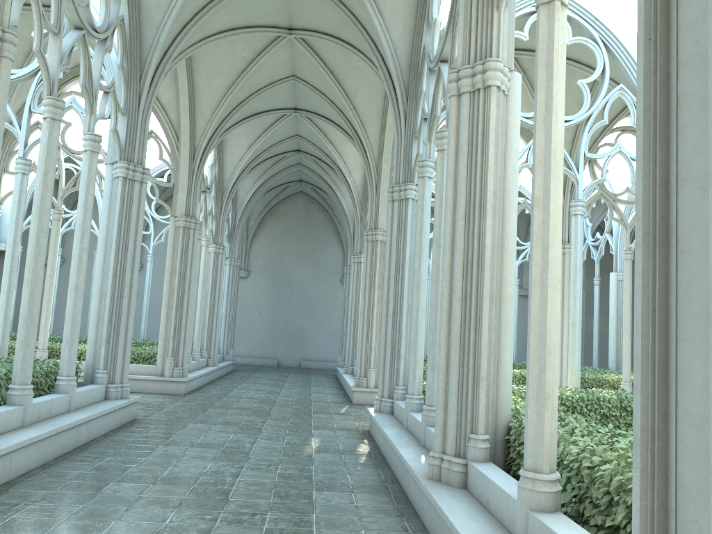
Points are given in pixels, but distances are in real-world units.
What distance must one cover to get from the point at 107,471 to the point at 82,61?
17.0 ft

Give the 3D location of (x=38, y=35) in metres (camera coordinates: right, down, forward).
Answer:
(-3.48, -2.54, 6.77)

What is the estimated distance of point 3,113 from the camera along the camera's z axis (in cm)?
543

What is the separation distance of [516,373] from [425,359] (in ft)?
23.2

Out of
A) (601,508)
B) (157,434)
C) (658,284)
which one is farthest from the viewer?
(157,434)

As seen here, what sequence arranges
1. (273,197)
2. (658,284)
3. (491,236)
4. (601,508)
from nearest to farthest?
(658,284), (601,508), (491,236), (273,197)

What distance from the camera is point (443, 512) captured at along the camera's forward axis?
4.40 metres

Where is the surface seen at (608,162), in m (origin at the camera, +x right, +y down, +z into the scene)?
(4.33, -1.80, 10.60)

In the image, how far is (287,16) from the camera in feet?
40.4

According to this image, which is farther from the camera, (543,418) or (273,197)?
(273,197)

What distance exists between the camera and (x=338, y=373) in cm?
2150

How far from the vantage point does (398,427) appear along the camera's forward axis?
27.2ft

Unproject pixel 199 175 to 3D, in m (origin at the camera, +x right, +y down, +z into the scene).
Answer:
(-3.74, -2.19, 14.76)

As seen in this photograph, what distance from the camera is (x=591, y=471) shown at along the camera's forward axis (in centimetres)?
396

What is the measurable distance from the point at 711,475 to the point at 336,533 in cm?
371

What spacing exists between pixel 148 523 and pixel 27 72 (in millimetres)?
8162

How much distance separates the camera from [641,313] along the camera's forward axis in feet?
6.87

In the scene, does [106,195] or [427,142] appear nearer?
[427,142]

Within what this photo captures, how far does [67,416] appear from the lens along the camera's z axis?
757 cm

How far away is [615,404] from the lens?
915 centimetres

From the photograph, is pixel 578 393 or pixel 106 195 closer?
pixel 578 393

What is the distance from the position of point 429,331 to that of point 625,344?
32.2 ft

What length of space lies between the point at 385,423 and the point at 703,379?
7.09m
